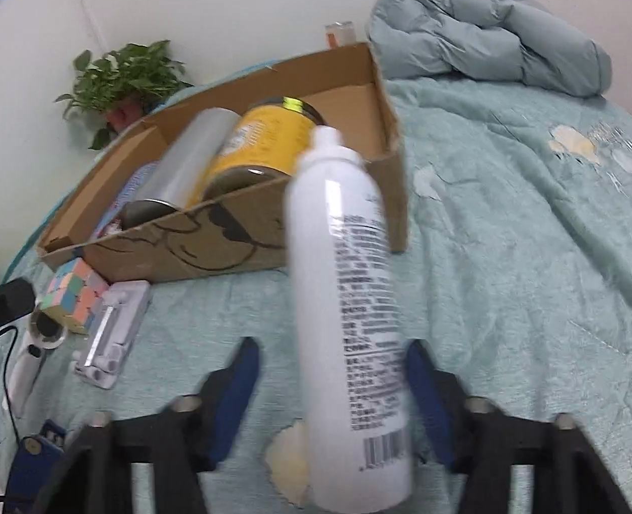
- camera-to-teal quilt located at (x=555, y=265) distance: 0.16m.
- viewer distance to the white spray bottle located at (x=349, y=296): 0.11m.
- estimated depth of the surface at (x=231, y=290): 0.23m.
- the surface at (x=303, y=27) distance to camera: 0.78m.
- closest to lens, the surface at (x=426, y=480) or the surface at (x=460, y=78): The surface at (x=426, y=480).
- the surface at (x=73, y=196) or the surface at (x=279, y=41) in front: The surface at (x=73, y=196).
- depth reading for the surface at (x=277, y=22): 0.77m.
